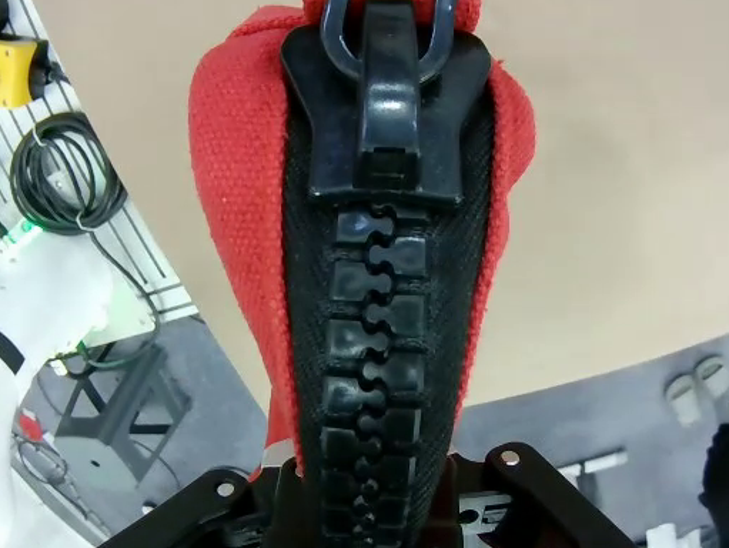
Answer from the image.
**Question:** Is the surface at column 642, row 326 or is the surface at column 303, row 364 the farther one from the camera? Return JSON.
**Answer:** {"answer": "surface at column 642, row 326"}

**Question:** Is the surface at column 383, row 336 or is the surface at column 116, row 132 the farther one from the camera? Return JSON.
**Answer:** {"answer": "surface at column 116, row 132"}

**Question:** Is the surface at column 381, row 424 or is the surface at column 726, row 441 the farther one from the camera? Return JSON.
**Answer:** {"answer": "surface at column 726, row 441"}

**Question:** Tell me the distance from the viewpoint to the surface at column 395, row 249. Give it in inches. Return JSON.
**Answer:** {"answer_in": 2.5}

**Question:** how far away is the surface at column 383, row 336 from the surface at column 395, row 249
Give it in inches. Return JSON.
**Answer:** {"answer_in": 0.4}

